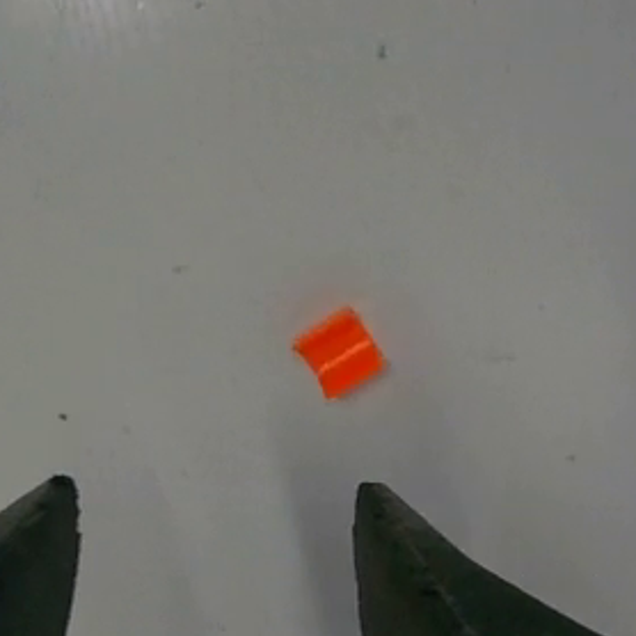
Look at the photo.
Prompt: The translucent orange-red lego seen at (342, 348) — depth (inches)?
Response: The translucent orange-red lego seen at (342, 348) sits 8.4 in from the camera.

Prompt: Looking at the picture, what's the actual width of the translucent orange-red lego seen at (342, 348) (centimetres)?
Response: The physical width of the translucent orange-red lego seen at (342, 348) comes out to 1.6 cm.

